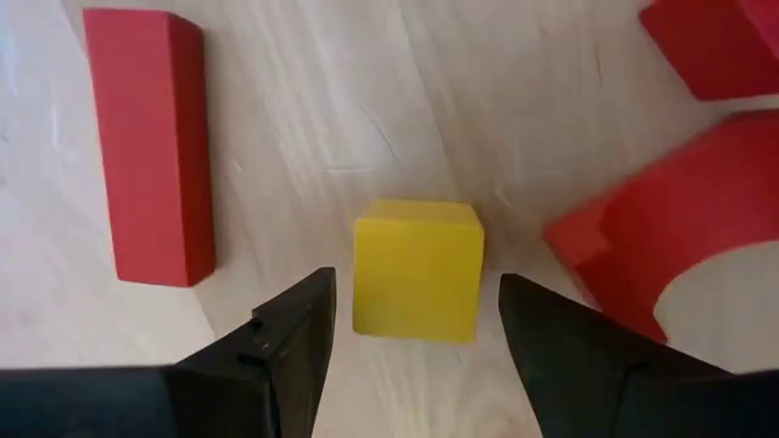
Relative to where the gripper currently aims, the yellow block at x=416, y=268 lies 0.4 cm to the left and 1.4 cm up.
